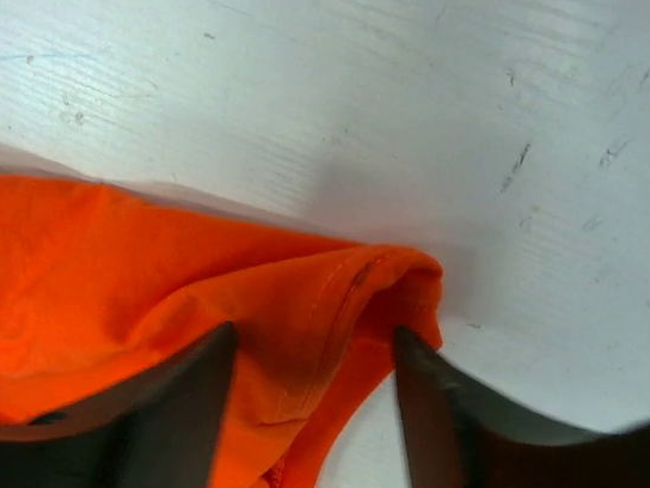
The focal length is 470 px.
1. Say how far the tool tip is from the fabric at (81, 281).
That's about 81 millimetres.
